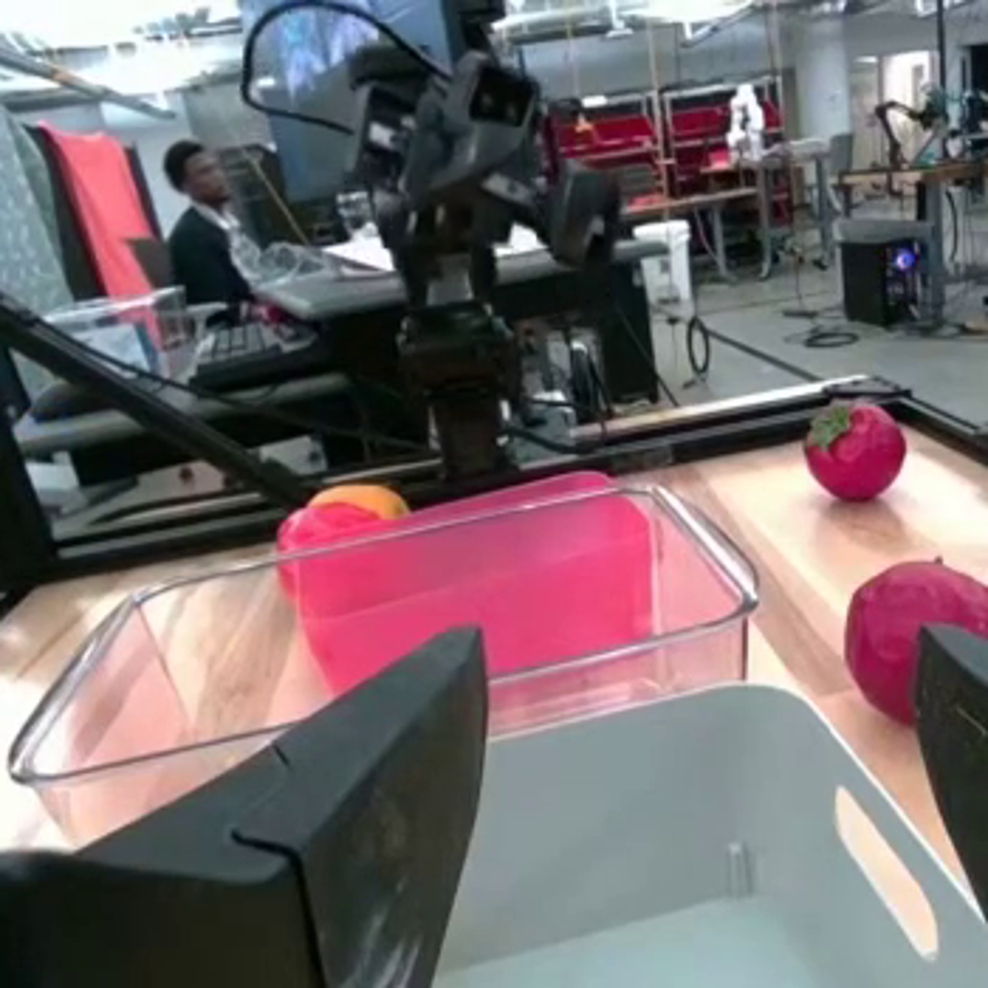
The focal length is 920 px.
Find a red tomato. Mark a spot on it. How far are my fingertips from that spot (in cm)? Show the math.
Where the fingertips would meet: pixel (701, 676), depth ≈ 10.9 cm
Red tomato: pixel (859, 438), depth ≈ 61.0 cm
Forward = object depth - fingertip depth = 61.0 - 10.9 = 50.1 cm
Right of the fingertips ≈ 15.4 cm
Down from the fingertips ≈ -7.3 cm
Straight-line distance = sqrt(forward^2 + right^2 + down^2) = sqrt(50.1^2 + 15.4^2 + (-7.3)^2) = 52.9 cm
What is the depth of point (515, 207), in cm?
56.9
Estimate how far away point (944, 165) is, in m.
4.447
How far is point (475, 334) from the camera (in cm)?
68.4
